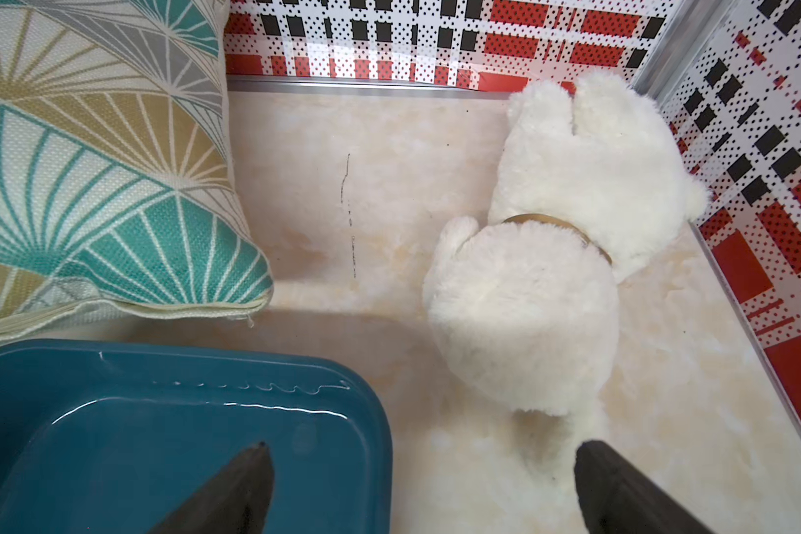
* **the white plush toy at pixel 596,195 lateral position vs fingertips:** right 113 millimetres
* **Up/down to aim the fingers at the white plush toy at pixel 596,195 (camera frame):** up
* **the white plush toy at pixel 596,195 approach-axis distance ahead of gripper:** 155 millimetres
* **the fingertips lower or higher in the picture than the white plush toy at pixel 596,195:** lower
